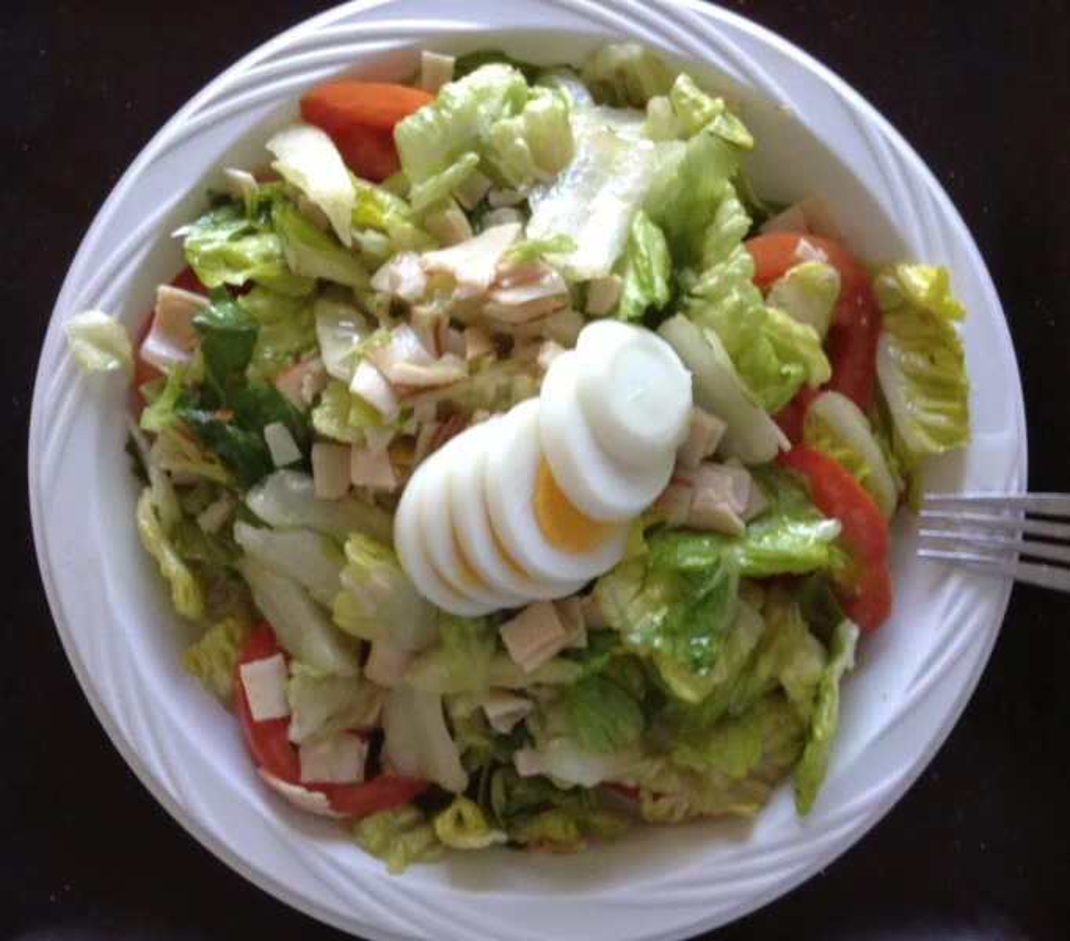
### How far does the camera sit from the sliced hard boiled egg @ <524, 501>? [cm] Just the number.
33.8

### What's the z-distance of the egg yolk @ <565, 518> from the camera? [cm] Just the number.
34.2

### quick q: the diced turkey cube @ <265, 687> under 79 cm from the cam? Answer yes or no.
Yes

